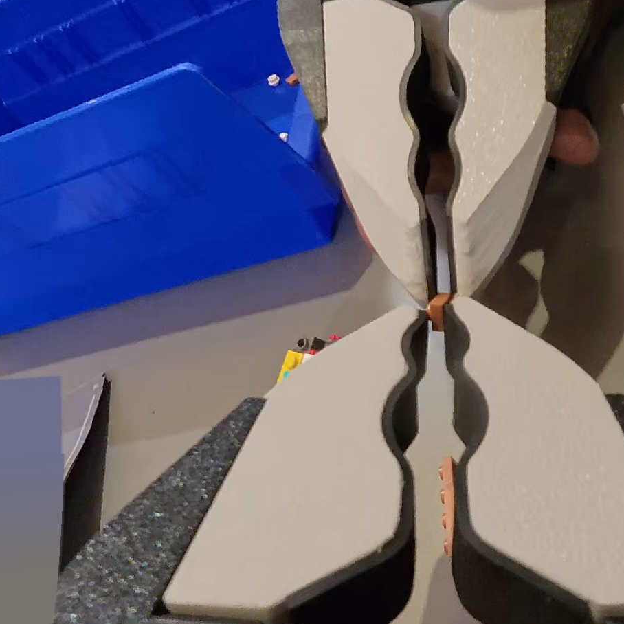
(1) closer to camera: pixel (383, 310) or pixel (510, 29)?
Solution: pixel (510, 29)
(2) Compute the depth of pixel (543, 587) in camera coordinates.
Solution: 2.3 in
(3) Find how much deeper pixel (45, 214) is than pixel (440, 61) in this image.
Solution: 4.0 in
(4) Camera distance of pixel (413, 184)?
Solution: 5.6 in
